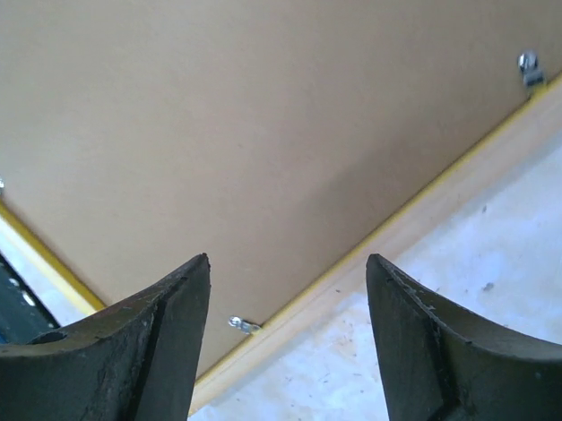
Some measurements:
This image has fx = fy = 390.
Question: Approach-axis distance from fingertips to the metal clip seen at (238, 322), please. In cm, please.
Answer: 2.7 centimeters.

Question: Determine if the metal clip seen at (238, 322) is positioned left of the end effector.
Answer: Yes.

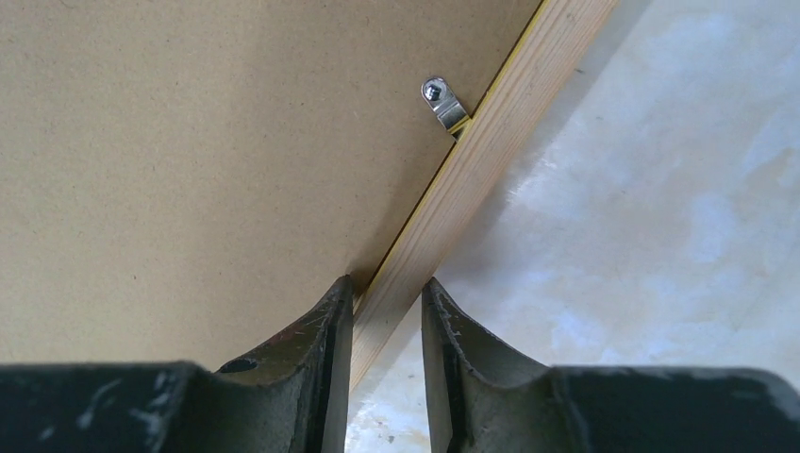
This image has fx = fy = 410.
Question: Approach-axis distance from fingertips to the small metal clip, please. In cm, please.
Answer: 2.5 centimeters.

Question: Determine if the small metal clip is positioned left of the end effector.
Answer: No.

